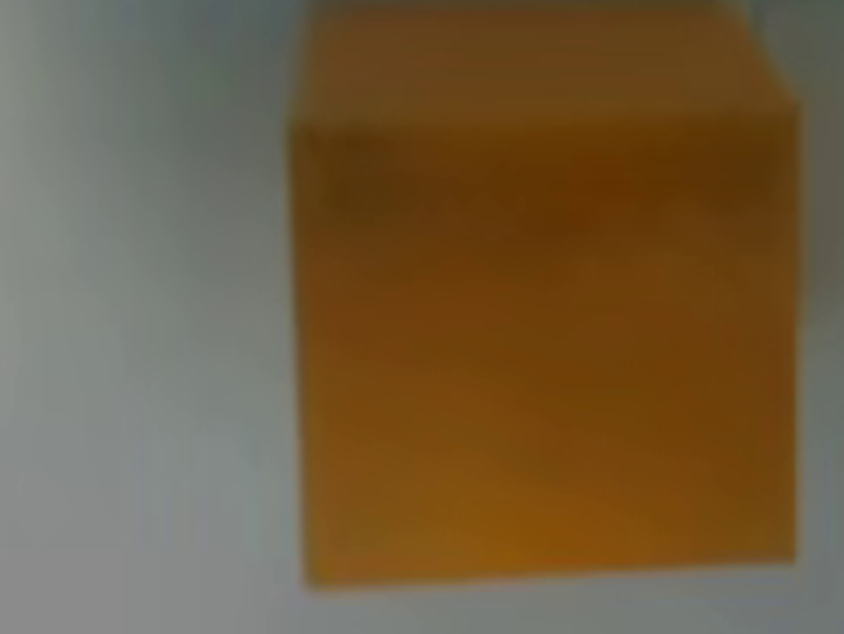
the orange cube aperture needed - 3.8 cm
